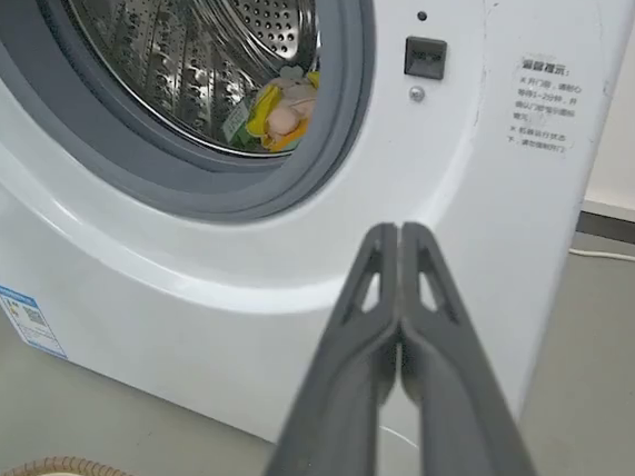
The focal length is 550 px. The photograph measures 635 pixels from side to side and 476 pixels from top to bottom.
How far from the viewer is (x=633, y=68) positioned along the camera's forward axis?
2.294 ft

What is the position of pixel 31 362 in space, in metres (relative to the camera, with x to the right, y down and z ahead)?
(-0.374, 0.162, 0.772)

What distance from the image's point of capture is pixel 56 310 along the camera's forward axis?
0.65 m

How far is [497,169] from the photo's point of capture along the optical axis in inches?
11.29

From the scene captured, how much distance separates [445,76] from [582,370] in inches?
21.52

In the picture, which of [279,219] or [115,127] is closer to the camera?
[279,219]

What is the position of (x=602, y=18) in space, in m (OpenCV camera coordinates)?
(0.124, -0.096, 0.219)

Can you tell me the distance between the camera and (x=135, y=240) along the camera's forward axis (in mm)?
524

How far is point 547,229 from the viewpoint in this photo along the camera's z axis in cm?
29.3

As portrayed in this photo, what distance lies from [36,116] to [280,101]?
24.6cm

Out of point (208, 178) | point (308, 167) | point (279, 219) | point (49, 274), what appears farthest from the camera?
point (49, 274)

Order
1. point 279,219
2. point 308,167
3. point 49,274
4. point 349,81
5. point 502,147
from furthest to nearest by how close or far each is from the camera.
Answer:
point 49,274
point 279,219
point 308,167
point 349,81
point 502,147

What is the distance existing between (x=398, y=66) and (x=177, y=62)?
40.8 centimetres

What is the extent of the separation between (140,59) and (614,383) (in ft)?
2.22

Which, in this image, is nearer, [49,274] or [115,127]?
[115,127]

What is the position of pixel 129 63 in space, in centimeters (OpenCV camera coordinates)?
(-18.6, -17.4, 55.8)

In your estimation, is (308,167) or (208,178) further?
(208,178)

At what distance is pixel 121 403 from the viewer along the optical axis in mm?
711

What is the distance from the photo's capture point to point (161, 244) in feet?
1.68

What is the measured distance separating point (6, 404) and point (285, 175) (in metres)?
0.56

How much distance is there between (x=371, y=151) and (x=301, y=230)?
3.93 inches

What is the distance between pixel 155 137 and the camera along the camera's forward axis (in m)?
0.53

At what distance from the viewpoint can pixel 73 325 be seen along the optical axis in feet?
2.14
